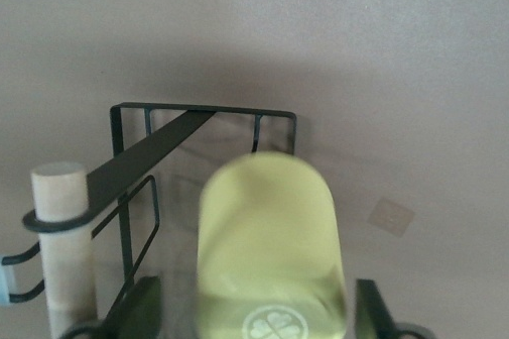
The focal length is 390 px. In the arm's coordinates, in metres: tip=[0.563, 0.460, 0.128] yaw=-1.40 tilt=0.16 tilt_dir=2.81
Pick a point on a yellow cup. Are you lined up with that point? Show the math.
Yellow cup: at (269, 274)
Going straight down, the gripper lands at: (261, 293)
Offset right in the picture ≈ 0.005 m
Offset up in the picture ≈ 0.016 m
Picture right, in the arm's axes = (cos(yaw), sin(yaw)) = (cos(-1.40), sin(-1.40)) = (0.170, -0.985)
Picture up, in the arm's axes = (-sin(yaw), cos(yaw)) = (0.985, 0.170)
Move = offset right × picture right + offset up × picture up = 0.005 × (0.170, -0.985) + 0.016 × (0.985, 0.170) = (0.017, -0.002) m
Target = tip + move = (0.563, 0.460) + (0.017, -0.002) = (0.580, 0.458) m
Distance to move = √(0.017² + (-0.002)²) = 0.017 m
Lined up (within 0.02 m)? 0.017 < 0.02, so yes
